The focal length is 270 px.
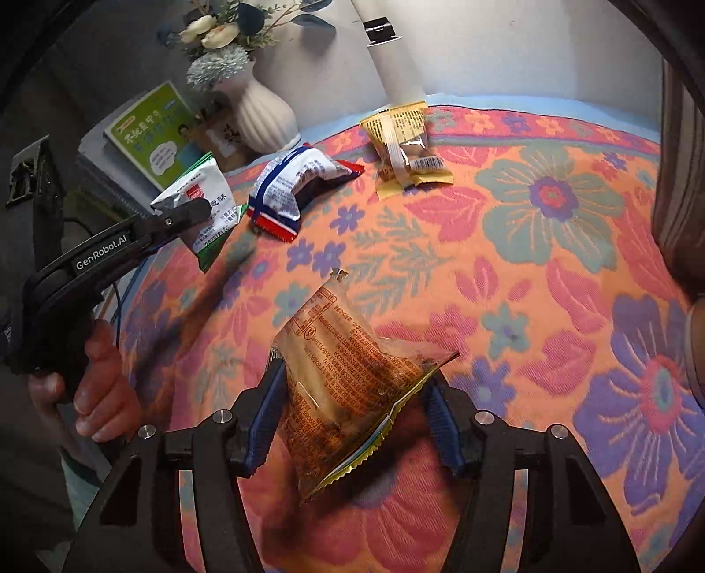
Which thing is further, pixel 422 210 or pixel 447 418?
pixel 422 210

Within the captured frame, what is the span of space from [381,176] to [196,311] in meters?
0.211

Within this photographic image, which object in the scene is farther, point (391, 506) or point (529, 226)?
point (529, 226)

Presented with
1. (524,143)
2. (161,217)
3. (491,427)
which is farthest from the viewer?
(524,143)

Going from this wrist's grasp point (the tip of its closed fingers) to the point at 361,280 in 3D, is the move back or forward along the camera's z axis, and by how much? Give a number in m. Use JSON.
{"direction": "forward", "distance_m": 0.045}

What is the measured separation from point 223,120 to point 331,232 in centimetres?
38.0

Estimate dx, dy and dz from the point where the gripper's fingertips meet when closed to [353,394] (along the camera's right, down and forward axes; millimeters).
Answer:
(0, 0, -35)

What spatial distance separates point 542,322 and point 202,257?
22.8 centimetres

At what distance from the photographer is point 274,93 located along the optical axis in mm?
363

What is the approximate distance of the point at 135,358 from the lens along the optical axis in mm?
246

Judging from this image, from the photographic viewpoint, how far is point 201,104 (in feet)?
1.271

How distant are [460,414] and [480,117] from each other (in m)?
0.256

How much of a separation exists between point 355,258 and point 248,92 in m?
0.338

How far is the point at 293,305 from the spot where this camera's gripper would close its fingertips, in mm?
76

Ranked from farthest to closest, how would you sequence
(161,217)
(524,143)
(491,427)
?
1. (524,143)
2. (161,217)
3. (491,427)

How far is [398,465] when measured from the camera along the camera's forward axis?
0.108 m

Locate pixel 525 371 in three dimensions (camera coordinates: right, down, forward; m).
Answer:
(0.084, 0.037, 0.106)

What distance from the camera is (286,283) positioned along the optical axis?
0.663 ft

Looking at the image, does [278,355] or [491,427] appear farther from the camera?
[278,355]

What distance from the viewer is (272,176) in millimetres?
225

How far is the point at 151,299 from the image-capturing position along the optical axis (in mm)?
295

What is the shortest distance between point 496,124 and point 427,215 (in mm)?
133

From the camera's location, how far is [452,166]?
0.644 ft

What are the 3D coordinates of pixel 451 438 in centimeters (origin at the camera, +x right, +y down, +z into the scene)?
(3.1, 4.4, 7.0)

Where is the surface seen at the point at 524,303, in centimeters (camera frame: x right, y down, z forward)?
(9.3, 0.5, 12.2)

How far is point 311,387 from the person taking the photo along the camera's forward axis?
0.333 ft

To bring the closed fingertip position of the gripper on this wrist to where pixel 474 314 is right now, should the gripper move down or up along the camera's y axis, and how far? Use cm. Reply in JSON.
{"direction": "up", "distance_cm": 2.6}
